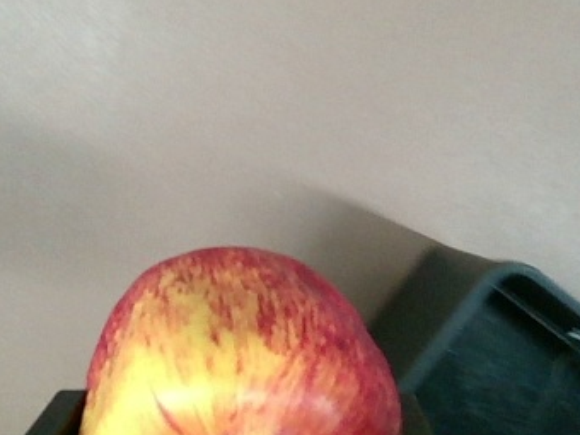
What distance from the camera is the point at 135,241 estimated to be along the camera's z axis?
0.340 meters

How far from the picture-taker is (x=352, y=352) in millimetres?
128

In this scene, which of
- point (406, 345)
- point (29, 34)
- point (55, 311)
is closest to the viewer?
point (406, 345)

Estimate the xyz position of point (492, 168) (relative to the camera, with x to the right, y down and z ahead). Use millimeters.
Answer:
(105, -26, 345)

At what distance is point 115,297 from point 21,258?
0.052 m

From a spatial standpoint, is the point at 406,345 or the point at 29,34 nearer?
the point at 406,345

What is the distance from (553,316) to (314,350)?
0.247 metres

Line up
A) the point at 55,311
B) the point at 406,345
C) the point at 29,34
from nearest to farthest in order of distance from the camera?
the point at 406,345 → the point at 29,34 → the point at 55,311

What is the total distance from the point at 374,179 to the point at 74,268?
162 millimetres

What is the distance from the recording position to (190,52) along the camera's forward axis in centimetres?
32.8

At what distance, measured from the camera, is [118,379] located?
0.120 metres

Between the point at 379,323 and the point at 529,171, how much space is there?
111 millimetres

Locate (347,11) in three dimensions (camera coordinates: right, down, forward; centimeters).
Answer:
(2.9, -10.4, 33.0)

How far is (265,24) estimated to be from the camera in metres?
0.329

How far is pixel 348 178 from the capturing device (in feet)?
1.121

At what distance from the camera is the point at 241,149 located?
0.337 meters

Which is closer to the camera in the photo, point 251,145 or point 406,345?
point 406,345

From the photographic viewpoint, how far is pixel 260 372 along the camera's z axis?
11.7cm

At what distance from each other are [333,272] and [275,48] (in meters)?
0.119

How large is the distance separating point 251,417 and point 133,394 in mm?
21

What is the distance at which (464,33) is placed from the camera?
334 millimetres

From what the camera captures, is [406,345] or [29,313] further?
[29,313]

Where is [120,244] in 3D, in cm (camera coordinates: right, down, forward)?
(-8.8, 1.4, 34.0)
